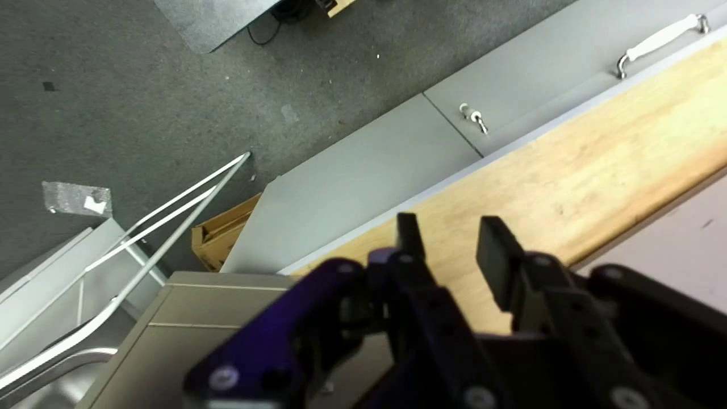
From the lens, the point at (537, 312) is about 0.11 m away.
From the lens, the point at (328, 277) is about 0.12 m away.
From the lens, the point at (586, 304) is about 0.10 m away.
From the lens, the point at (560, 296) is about 0.10 m away.
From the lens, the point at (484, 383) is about 0.08 m away.
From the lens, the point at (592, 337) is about 0.09 m away.
